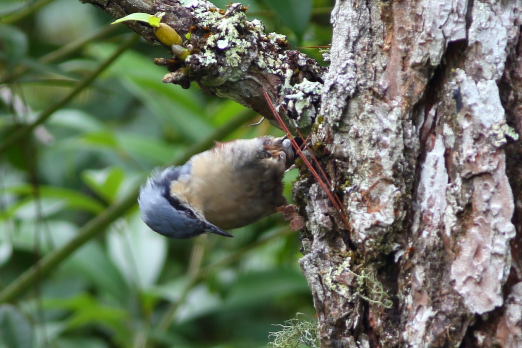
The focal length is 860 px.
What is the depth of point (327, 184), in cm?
39.7
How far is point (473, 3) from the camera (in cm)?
36.5
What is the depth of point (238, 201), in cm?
52.7
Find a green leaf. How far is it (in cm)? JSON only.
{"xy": [137, 252], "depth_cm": 67.1}
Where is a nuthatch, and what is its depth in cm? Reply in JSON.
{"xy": [218, 188], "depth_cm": 52.8}
